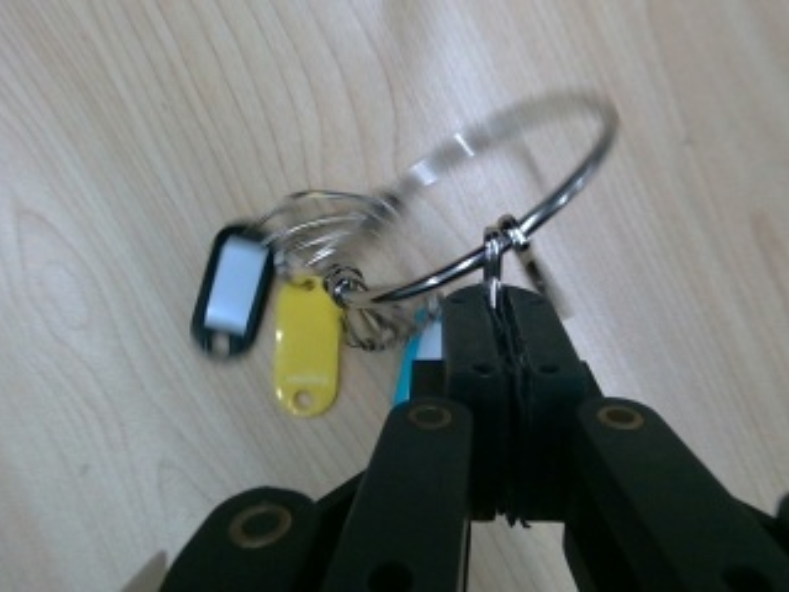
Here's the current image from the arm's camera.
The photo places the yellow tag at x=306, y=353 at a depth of 17.6 centimeters.
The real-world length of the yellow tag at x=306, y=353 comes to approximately 4.6 centimeters.
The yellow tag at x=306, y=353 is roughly 2.0 centimeters across.
